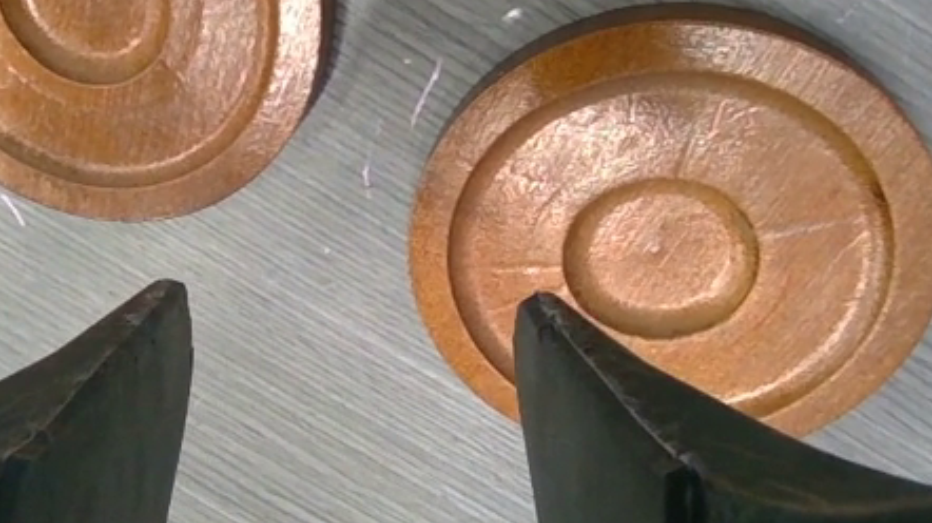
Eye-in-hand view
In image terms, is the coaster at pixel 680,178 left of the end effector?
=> No.
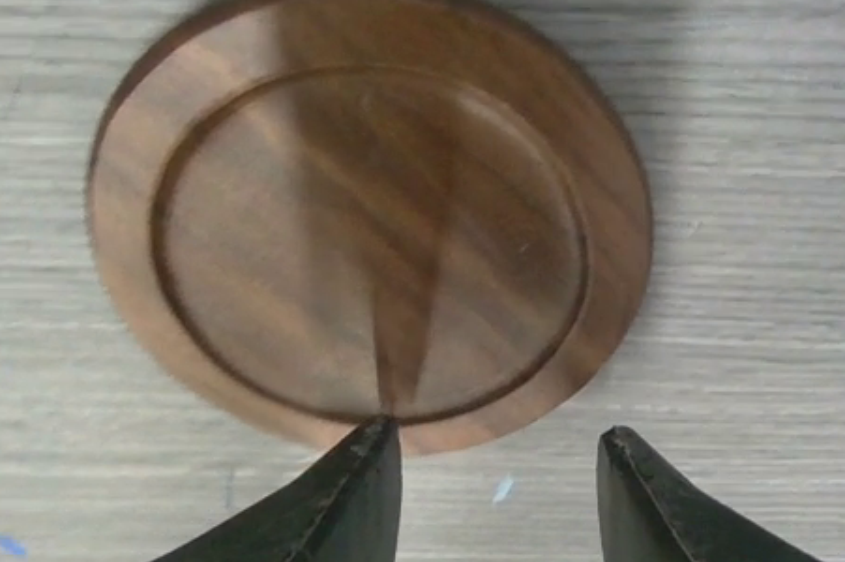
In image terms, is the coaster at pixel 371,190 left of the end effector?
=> Yes.
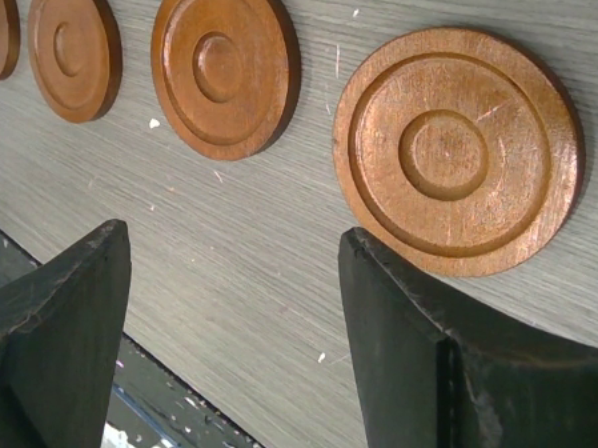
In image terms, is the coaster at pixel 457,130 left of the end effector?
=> No.
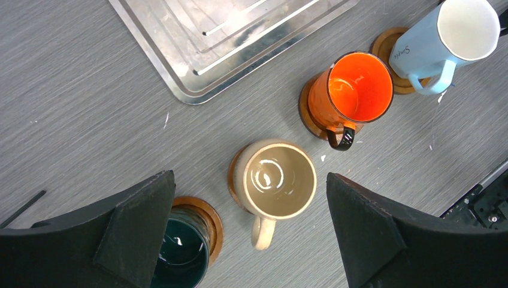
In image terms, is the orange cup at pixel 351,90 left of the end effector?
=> No.
